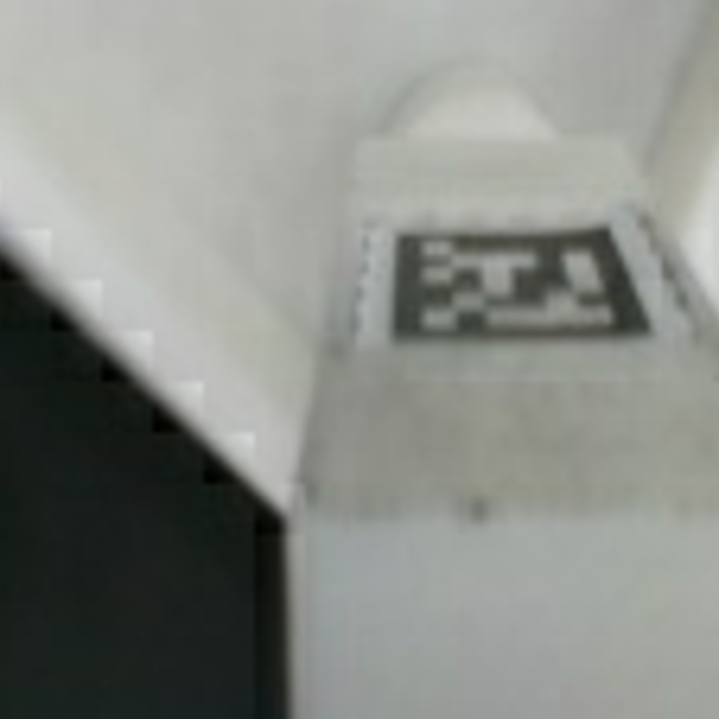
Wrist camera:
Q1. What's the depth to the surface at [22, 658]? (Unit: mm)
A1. 168

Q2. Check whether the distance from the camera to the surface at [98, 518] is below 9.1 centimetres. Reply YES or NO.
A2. NO

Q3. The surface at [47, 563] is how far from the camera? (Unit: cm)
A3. 16.6

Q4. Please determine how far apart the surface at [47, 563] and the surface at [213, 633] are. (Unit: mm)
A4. 26

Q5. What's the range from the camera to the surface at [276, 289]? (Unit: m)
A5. 0.155

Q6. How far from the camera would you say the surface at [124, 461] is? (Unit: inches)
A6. 6.4

